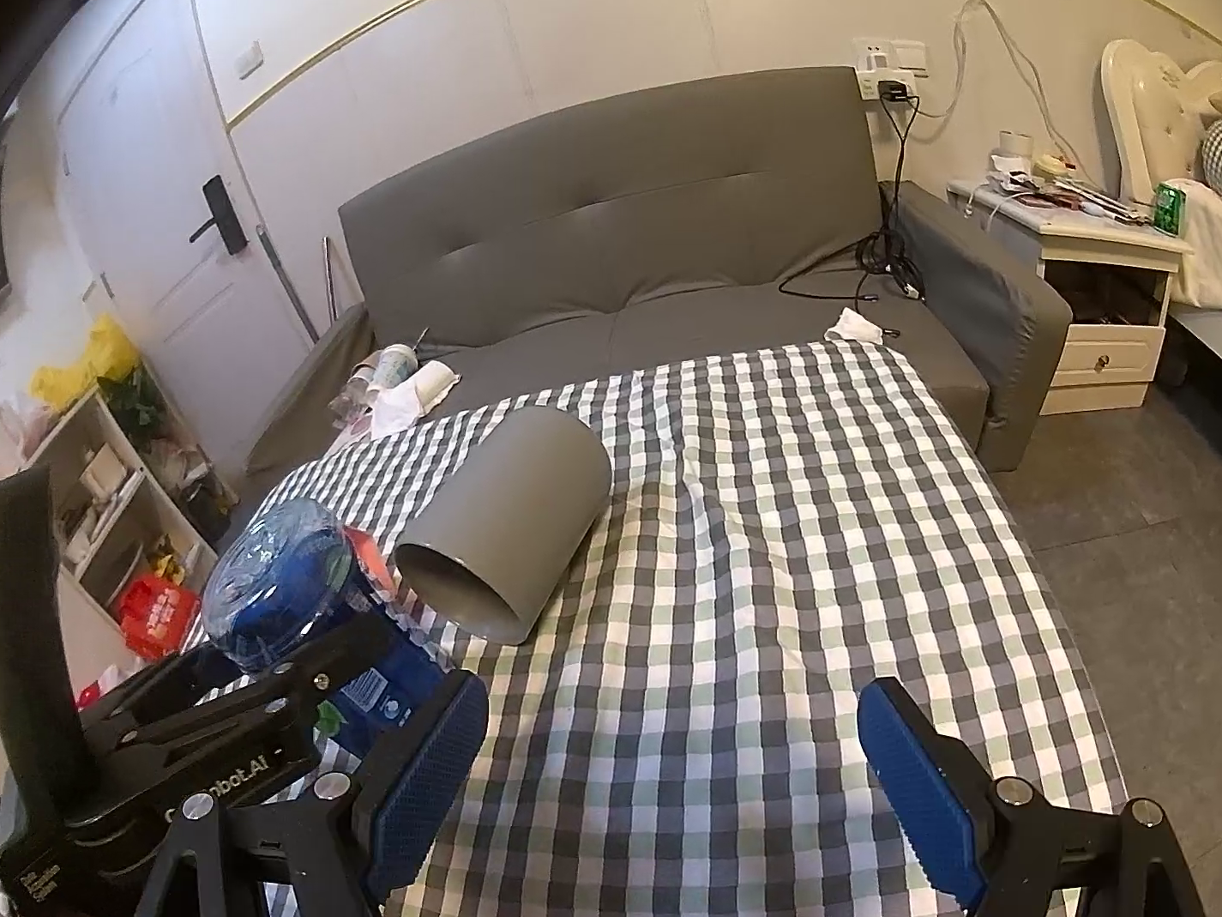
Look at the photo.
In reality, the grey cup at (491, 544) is 7 centimeters wide.
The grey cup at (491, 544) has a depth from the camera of 20 centimeters.
